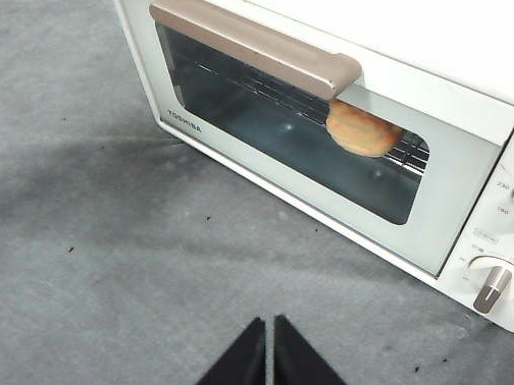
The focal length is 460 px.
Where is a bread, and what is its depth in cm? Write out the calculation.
Pixel: (359, 131)
Edge pixels: (328, 118), (391, 146)
Size in pixels = √((391 - 328)² + (146 - 118)²) = 69 px
True size ≈ 4.8 cm
Distance = focal length × true size / size in pixels = 460 × 4.8 / 69 = 32.0 cm
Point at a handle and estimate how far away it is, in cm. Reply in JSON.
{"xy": [321, 72], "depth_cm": 23.0}
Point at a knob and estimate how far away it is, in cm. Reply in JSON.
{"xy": [498, 279], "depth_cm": 27.1}
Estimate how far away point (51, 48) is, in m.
0.584
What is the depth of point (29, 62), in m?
0.570
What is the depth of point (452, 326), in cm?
35.1
